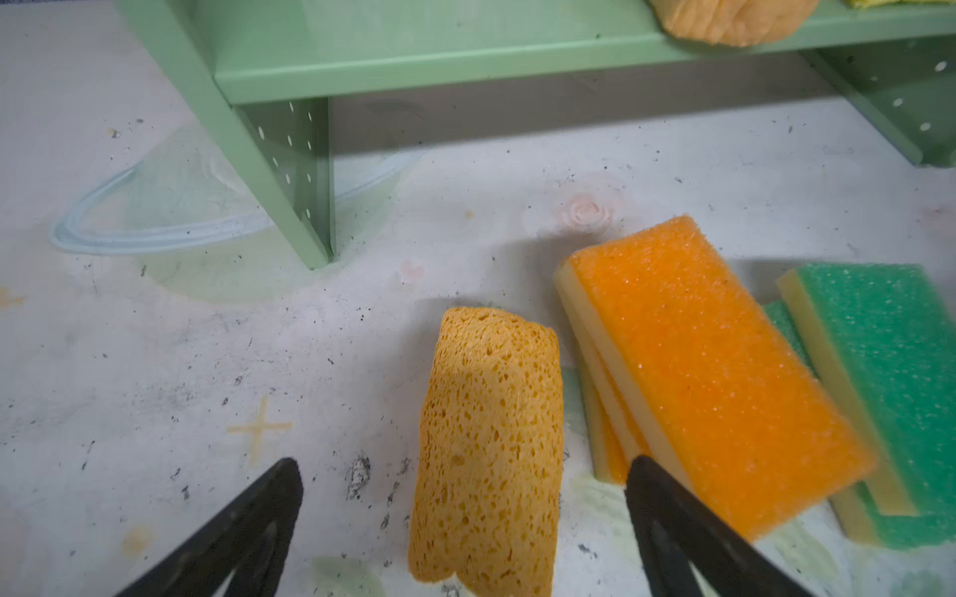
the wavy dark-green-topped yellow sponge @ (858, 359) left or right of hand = right
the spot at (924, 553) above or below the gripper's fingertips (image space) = below
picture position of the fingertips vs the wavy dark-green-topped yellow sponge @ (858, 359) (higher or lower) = lower
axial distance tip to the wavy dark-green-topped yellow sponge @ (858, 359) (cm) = 6.8
